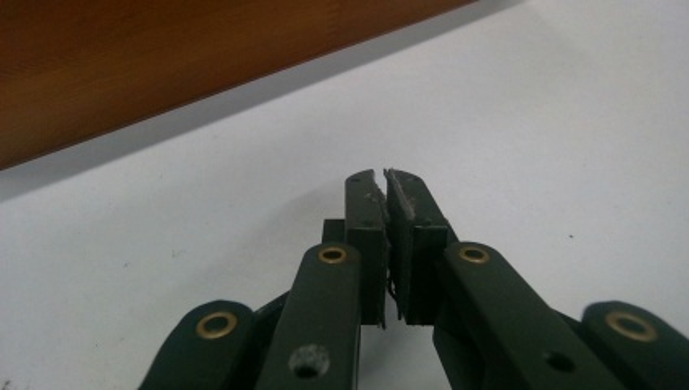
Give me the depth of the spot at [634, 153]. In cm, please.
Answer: 14.1
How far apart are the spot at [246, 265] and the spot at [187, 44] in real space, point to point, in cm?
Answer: 7.7
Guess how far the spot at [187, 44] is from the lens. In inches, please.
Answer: 4.7
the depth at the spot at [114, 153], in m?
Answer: 0.124
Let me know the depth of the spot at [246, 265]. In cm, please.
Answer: 10.7
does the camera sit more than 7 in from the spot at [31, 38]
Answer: no
